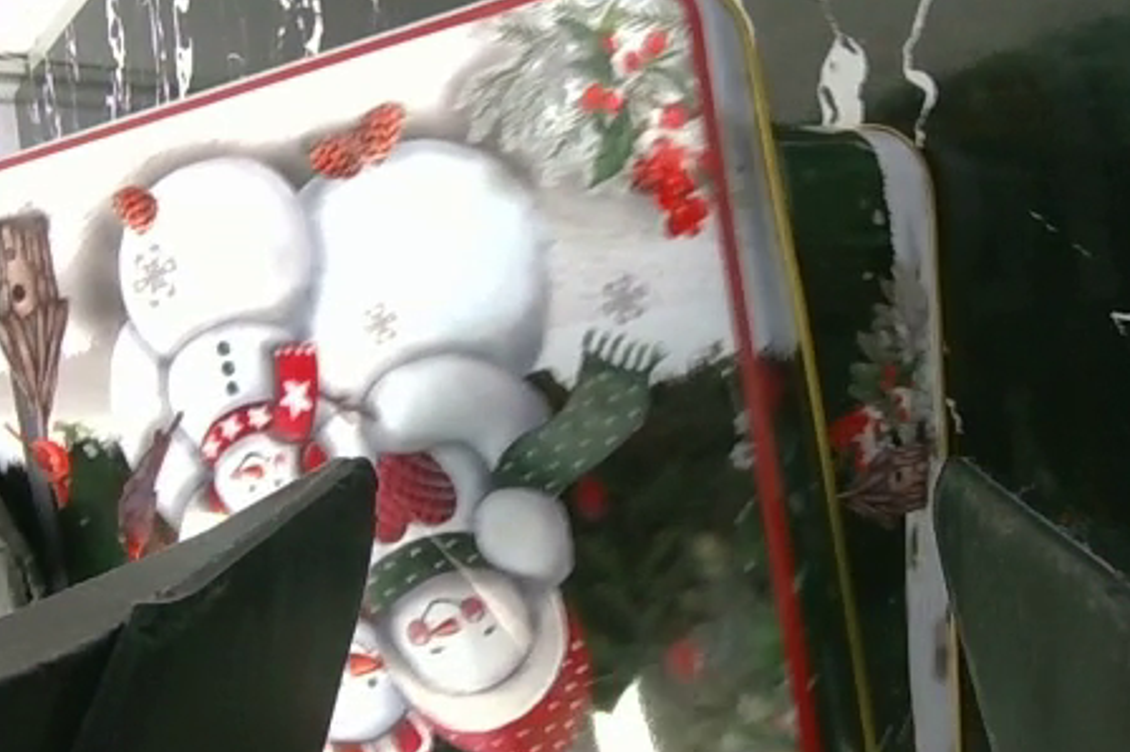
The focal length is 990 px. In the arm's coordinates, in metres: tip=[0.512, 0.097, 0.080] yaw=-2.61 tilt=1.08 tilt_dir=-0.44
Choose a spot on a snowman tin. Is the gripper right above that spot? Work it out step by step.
Snowman tin: pixel (470, 251)
Going straight down, the gripper lands at: (651, 480)
Offset right in the image ≈ -0.012 m
Offset up in the image ≈ 0.034 m
Image right, in the arm's axes = (cos(yaw), sin(yaw)) = (cos(-2.61), sin(-2.61)) = (-0.862, -0.507)
Image up, in the arm's axes = (-sin(yaw), cos(yaw)) = (0.507, -0.862)
Move = offset right × image right + offset up × image up = -0.012 × (-0.862, -0.507) + 0.034 × (0.507, -0.862) = (0.028, -0.023) m
Goal = tip + move = (0.512, 0.097) + (0.028, -0.023) = (0.540, 0.074) m
Distance to move = √(0.028² + (-0.023)²) = 0.036 m
Lined up (within 0.02 m)? 0.036 ≥ 0.02, so no
